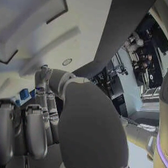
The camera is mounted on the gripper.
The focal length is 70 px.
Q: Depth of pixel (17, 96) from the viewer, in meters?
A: 0.137 meters from the camera.
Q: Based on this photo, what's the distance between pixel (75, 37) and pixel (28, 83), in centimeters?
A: That's roughly 12.4 centimeters.
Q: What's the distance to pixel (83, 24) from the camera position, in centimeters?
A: 9.4 centimeters or so.
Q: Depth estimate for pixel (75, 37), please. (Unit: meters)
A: It's 0.105 meters away.
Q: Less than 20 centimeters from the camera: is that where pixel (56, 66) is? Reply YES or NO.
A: YES
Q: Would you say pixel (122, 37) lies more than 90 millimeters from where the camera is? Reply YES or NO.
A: YES
